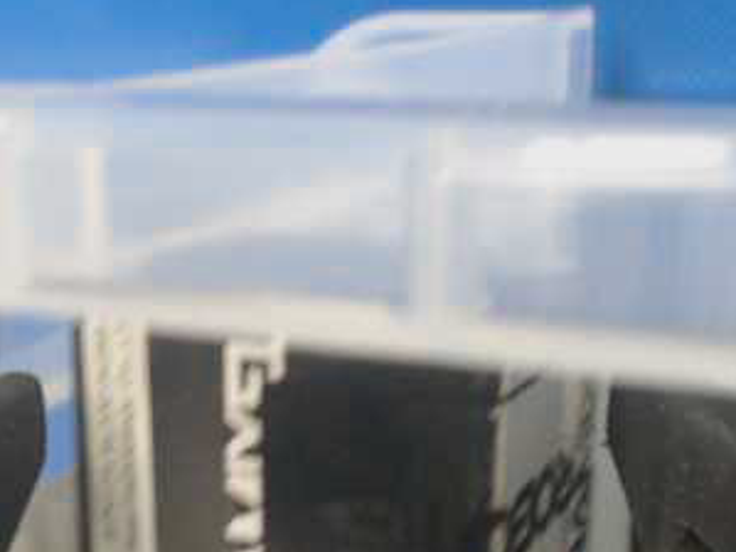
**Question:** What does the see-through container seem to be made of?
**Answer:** It seems to be made of translucent plastic.

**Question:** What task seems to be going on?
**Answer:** The gripper seems to be handling a dark item with printed lettering at a clear container.

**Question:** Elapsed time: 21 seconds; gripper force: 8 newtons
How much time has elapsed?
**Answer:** The elapsed time is 21 seconds.

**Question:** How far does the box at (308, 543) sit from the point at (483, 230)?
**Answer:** About 7.1 cm.

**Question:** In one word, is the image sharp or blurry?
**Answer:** Blurry

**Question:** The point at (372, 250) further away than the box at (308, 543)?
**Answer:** No.

